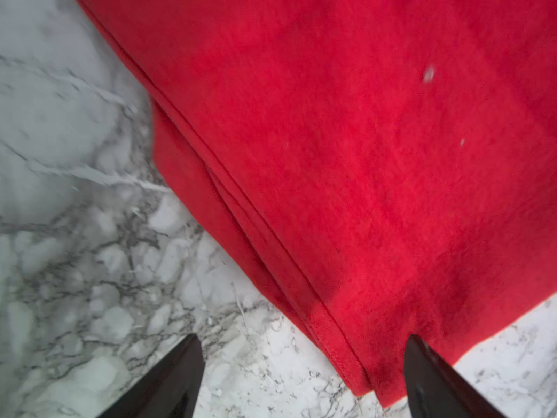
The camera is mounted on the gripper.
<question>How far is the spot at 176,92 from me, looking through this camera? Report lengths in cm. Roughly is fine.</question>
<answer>Roughly 12 cm.</answer>
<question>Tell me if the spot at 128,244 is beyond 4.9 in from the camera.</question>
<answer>Yes</answer>
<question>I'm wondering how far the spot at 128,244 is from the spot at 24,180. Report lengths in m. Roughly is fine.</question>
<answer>Around 0.08 m.</answer>
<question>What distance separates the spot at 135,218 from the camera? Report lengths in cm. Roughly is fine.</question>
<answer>The depth is 16 cm.</answer>
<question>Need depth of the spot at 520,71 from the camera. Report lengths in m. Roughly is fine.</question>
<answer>Estimated at 0.12 m.</answer>
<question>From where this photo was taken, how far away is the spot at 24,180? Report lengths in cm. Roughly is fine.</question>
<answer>Estimated at 17 cm.</answer>
